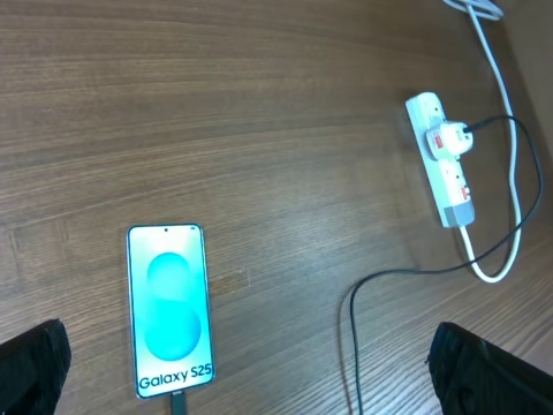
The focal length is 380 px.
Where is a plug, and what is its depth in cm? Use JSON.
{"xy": [451, 142], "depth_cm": 51.3}
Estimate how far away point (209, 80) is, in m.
0.407
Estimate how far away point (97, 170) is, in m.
0.333
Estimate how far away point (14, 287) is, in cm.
28.5
